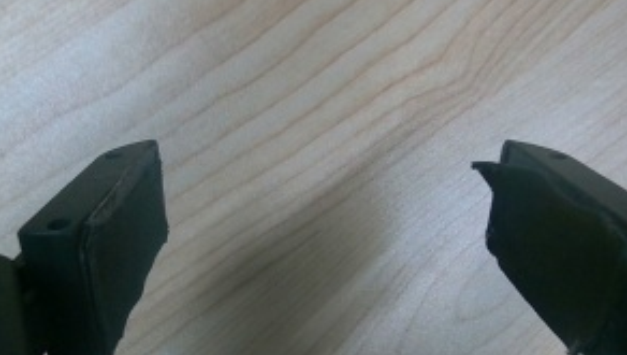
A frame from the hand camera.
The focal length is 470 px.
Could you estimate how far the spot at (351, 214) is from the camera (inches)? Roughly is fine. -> approximately 5 inches
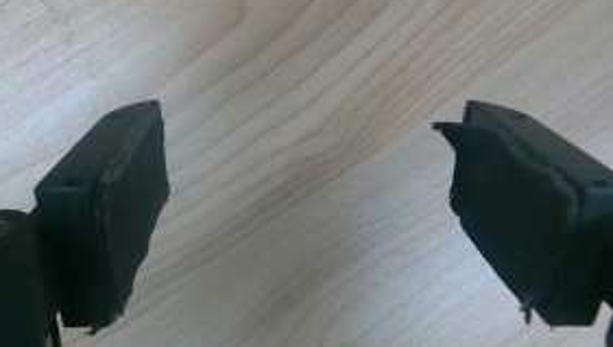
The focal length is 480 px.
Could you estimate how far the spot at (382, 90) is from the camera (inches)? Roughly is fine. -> approximately 7 inches
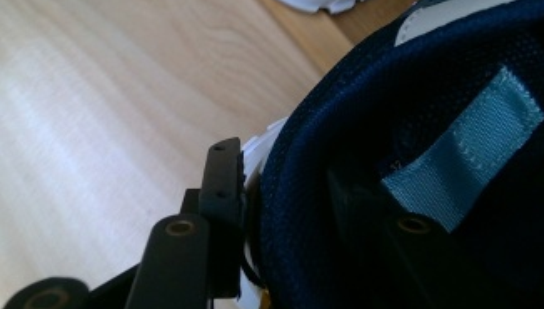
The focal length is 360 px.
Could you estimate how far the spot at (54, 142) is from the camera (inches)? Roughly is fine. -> approximately 7 inches
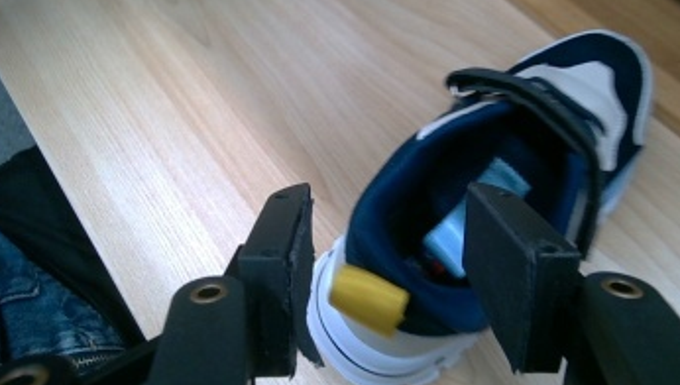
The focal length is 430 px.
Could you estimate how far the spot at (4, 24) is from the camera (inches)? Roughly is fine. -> approximately 12 inches
